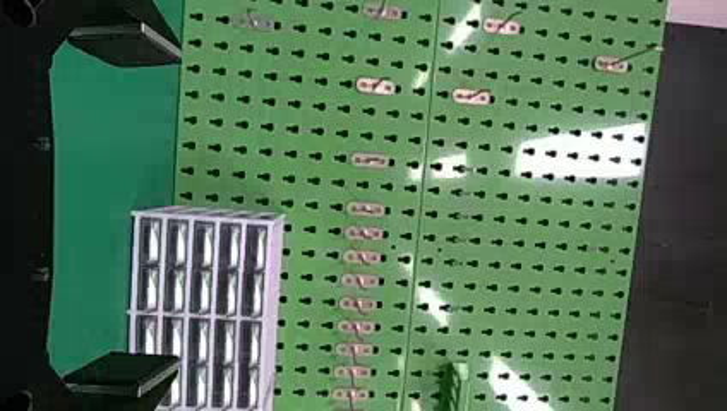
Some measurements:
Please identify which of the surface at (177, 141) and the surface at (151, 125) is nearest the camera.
the surface at (151, 125)
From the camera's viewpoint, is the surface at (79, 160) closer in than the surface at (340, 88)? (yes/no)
yes
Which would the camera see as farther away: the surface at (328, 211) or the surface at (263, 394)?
the surface at (328, 211)
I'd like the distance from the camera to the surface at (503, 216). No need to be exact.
800 mm
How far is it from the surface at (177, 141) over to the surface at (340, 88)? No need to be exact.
337 mm
